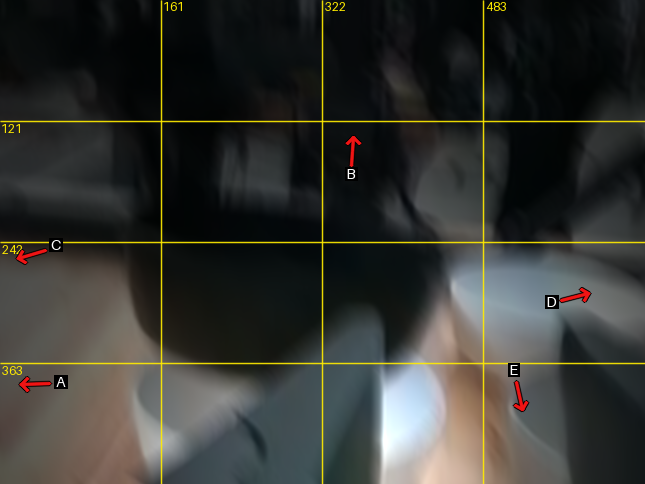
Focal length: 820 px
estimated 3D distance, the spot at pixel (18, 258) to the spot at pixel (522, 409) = 47.8 centimeters
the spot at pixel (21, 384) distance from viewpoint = 53.1 centimeters
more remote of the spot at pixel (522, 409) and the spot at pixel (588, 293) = The spot at pixel (588, 293)
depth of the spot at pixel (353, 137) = 71.4 centimeters
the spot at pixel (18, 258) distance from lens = 73.9 centimeters
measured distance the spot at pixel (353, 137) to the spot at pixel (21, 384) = 33.5 centimeters
